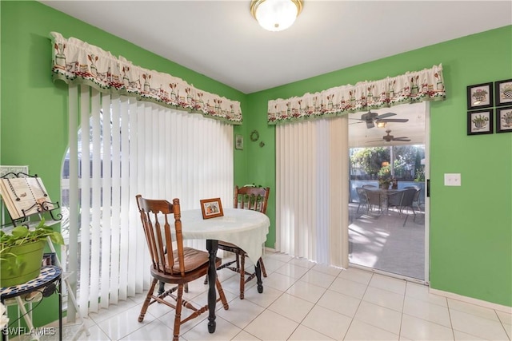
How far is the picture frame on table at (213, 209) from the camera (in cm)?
203.5
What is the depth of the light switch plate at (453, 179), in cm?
218.6
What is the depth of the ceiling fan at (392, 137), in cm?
262.9
